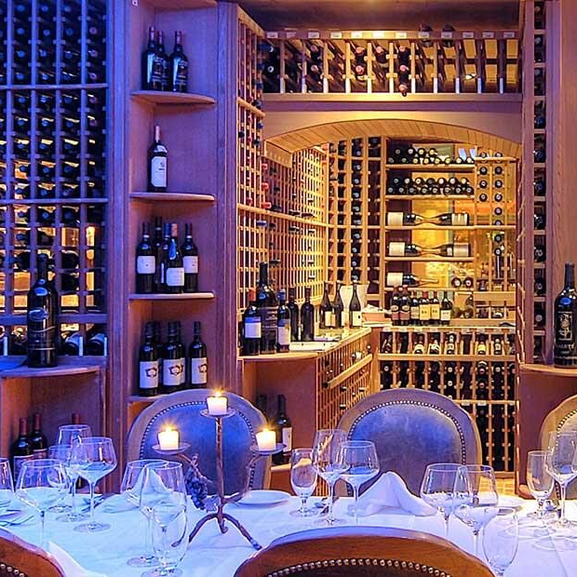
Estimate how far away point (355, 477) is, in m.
2.422
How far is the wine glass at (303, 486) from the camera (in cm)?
240.0
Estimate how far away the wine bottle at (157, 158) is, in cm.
473.8
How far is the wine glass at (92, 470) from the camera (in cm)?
248.0
